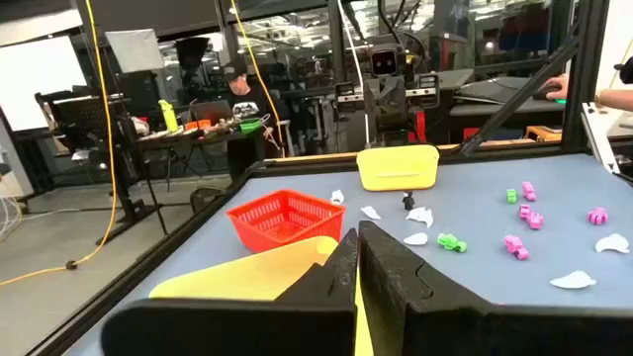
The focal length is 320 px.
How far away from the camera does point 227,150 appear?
101.51 inches

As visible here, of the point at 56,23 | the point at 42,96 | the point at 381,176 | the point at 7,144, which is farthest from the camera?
the point at 7,144

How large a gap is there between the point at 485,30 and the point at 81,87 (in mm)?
3792

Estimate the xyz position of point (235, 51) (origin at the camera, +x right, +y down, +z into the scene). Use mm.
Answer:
(-897, -1393, 3431)

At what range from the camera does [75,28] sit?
3180mm

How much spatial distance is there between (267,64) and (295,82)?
1.190 feet

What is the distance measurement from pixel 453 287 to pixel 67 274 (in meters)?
2.79

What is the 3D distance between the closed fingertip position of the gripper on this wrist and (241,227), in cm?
36.8

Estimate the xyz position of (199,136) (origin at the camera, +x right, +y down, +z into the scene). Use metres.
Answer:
(-0.807, -0.299, 2.149)

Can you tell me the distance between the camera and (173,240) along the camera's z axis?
512 mm

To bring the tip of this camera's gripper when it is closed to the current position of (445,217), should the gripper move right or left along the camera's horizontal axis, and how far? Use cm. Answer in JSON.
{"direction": "right", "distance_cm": 18.5}

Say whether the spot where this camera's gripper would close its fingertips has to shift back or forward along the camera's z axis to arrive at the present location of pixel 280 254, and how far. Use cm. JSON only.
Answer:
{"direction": "forward", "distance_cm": 22.6}

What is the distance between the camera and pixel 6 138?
3.58 meters

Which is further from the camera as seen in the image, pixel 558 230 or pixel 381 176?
pixel 381 176

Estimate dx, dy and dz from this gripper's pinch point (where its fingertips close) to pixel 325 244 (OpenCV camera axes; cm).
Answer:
(-0.3, 5.0, 24.1)

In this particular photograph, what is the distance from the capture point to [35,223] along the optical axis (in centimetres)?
318.1

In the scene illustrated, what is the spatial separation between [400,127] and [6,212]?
4.49m

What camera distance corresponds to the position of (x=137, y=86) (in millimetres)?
2984

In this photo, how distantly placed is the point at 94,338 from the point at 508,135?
1.00m

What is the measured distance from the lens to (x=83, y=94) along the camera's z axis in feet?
7.00

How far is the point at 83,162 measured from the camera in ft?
7.57

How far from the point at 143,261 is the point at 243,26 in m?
3.51

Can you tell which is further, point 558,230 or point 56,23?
point 56,23

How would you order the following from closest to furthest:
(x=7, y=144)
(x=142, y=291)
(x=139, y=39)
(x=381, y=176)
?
(x=142, y=291)
(x=381, y=176)
(x=139, y=39)
(x=7, y=144)

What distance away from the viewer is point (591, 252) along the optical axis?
370mm

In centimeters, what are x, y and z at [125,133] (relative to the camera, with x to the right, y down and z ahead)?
(-132.9, -33.1, 217.6)
